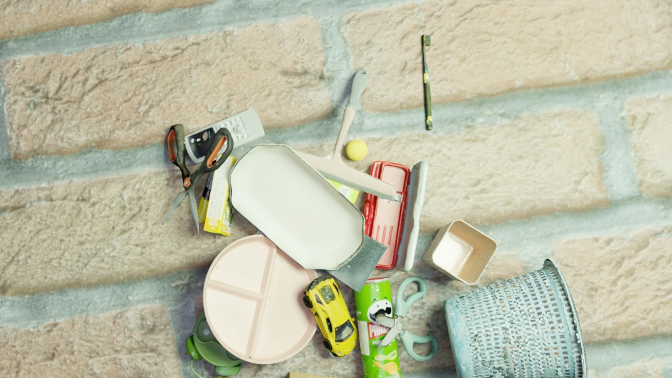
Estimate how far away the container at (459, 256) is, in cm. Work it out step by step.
Edge pixels: (434, 236), (486, 266)
Physical span across the view ≈ 10.7 cm
Span in pixels = √((486 - 434)² + (266 - 236)²) = 60 px
Focal length ≈ 580 px
Depth = focal length × physical span / span in pixels = 580 × 10.7 / 60 = 103.4 cm
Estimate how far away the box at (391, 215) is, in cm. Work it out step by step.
Edge pixels: (400, 164), (383, 269)
Physical span across the view ≈ 19.4 cm
Span in pixels = √((400 - 383)² + (269 - 164)²) = 106 px
Depth = focal length × physical span / span in pixels = 580 × 19.4 / 106 = 106.2 cm
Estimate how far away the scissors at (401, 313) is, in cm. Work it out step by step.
Edge pixels: (415, 276), (415, 360)
Physical span across the view ≈ 15.2 cm
Span in pixels = 360 - 276 = 84 px
Depth = focal length × physical span / span in pixels = 580 × 15.2 / 84 = 105.0 cm
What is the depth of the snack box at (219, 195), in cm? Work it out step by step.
Edge pixels: (230, 155), (223, 235)
Physical span across the view ≈ 14.6 cm
Span in pixels = √((230 - 223)² + (235 - 155)²) = 80 px
Depth = focal length × physical span / span in pixels = 580 × 14.6 / 80 = 105.8 cm
